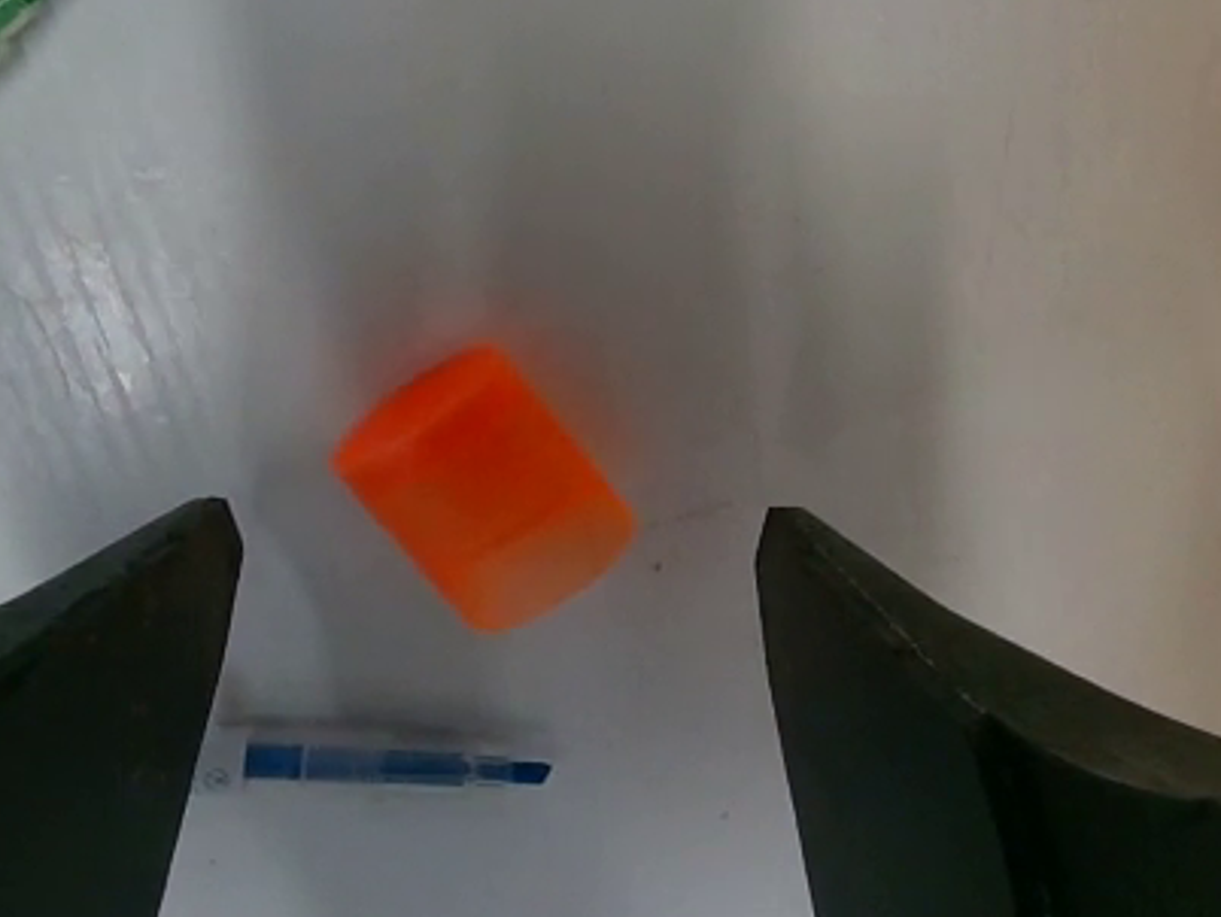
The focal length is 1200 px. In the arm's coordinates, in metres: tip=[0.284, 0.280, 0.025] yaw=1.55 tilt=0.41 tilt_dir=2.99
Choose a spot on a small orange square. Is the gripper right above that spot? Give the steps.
Small orange square: at (484, 484)
Going straight down, the gripper lands at: (489, 529)
Error right in the image ≈ 0.000 m
Error up in the image ≈ 0.006 m
Image right, in the arm's axes = (cos(yaw), sin(yaw)) = (cos(1.55), sin(1.55)) = (0.021, 1.000)
Image up, in the arm's axes = (-sin(yaw), cos(yaw)) = (-1.000, 0.021)
Move = error right * image right + error up * image up = 0.000 * (0.021, 1.000) + 0.006 * (-1.000, 0.021) = (-0.006, 0.000) m
Goal = tip + move = (0.284, 0.280) + (-0.006, 0.000) = (0.278, 0.280) m
Length of the move = sqrt((-0.006)^2 + 0.000^2) = 0.006 m
Lined up (within 0.02 m)? 0.006 < 0.02, so yes
